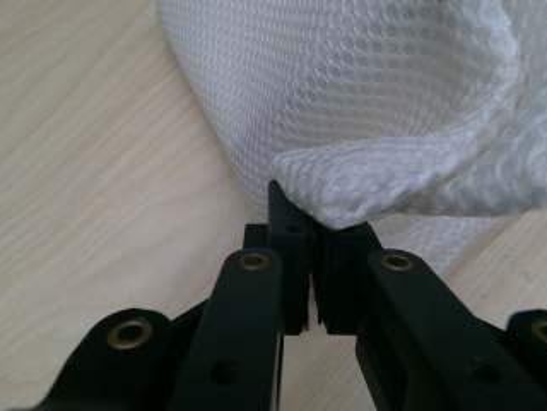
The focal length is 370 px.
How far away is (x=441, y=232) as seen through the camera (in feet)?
0.49

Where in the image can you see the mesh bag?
(395, 110)

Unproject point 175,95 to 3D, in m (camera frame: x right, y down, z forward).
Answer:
(-0.052, -0.059, 0.198)

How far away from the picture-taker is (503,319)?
149 mm

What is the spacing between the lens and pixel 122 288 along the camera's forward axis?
0.544 ft

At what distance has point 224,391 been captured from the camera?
0.05 metres

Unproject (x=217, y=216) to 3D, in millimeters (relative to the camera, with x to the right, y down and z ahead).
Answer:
(-26, 5, 173)

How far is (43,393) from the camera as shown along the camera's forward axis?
0.15 meters

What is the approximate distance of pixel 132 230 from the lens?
17.4 centimetres

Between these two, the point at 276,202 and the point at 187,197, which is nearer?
the point at 276,202

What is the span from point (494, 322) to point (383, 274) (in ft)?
0.36

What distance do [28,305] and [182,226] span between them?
3.01 inches

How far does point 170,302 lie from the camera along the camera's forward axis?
162 mm

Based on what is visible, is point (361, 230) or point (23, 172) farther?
point (23, 172)

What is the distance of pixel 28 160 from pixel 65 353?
0.10 m

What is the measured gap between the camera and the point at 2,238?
17.8 centimetres

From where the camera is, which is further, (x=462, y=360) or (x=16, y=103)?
(x=16, y=103)
